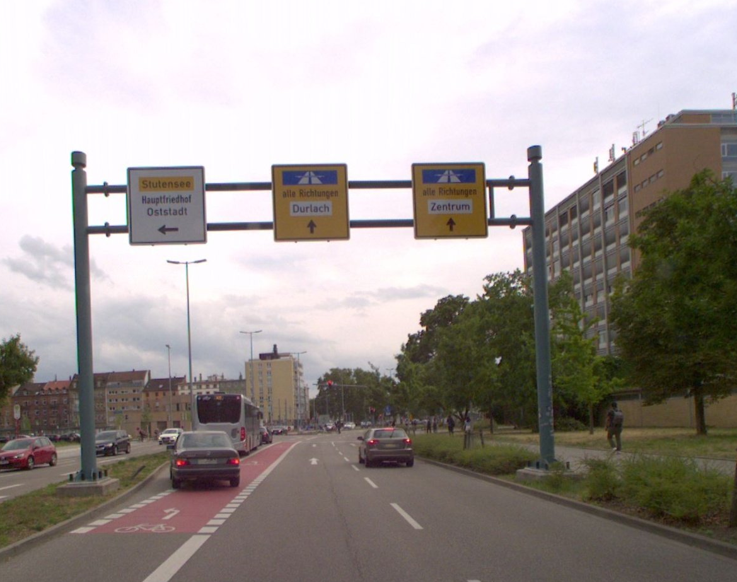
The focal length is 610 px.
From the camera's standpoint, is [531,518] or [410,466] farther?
[410,466]

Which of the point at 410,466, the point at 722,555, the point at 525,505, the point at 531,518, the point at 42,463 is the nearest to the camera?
the point at 722,555

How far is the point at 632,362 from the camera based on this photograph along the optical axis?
30.0 m

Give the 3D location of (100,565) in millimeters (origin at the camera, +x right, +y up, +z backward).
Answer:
(-2940, -2920, -6000)

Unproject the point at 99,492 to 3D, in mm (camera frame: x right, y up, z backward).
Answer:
(-5787, -4200, -12065)

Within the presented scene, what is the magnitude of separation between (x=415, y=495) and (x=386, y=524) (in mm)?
3767

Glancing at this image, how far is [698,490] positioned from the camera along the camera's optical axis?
27.5 feet

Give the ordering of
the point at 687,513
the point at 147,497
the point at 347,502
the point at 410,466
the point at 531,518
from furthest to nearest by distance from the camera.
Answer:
the point at 410,466 → the point at 147,497 → the point at 347,502 → the point at 531,518 → the point at 687,513

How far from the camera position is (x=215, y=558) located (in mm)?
6549

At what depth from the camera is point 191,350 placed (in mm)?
39187

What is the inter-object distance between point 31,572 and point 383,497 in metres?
7.74

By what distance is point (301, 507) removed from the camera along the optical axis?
1060 cm

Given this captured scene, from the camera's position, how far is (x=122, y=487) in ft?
44.1

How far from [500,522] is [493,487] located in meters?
5.21

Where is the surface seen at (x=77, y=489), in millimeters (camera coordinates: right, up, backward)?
(-6268, -4120, -12011)

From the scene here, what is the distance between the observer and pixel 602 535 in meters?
7.90

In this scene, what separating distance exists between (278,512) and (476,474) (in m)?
8.24

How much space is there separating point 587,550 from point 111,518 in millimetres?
7265

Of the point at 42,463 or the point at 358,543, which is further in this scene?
the point at 42,463

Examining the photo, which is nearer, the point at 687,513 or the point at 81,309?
the point at 687,513

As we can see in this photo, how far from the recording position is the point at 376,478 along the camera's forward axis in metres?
16.9

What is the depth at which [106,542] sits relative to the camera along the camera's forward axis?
7.33m

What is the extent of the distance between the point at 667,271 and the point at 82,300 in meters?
11.4
